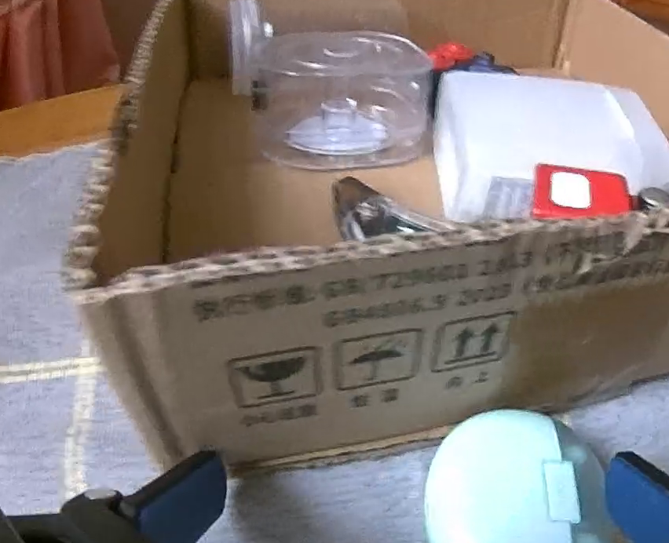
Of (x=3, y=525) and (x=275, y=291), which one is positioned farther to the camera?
(x=275, y=291)

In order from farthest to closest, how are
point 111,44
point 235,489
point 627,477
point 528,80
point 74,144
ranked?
point 111,44 → point 74,144 → point 528,80 → point 235,489 → point 627,477

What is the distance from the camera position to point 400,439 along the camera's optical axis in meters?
0.160

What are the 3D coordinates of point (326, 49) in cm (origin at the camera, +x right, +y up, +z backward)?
(-0.6, 9.8, -24.5)

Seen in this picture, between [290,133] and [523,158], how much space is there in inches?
3.91

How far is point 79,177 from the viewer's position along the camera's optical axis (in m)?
0.264

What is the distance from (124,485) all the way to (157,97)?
0.142m

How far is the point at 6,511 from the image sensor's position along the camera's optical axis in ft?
0.470

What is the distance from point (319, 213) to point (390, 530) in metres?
0.118

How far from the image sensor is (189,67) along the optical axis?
31.2 centimetres

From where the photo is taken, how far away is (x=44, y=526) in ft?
0.269

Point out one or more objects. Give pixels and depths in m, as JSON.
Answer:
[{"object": "pale cap", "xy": [513, 511], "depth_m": 0.129}]

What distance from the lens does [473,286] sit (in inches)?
4.85

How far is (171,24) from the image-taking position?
0.261 metres

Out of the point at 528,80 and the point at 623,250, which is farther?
the point at 528,80

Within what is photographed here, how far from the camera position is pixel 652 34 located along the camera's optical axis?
0.261 m

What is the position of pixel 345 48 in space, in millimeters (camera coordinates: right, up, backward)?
(3, 99, -247)

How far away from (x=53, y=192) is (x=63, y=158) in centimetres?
3.1
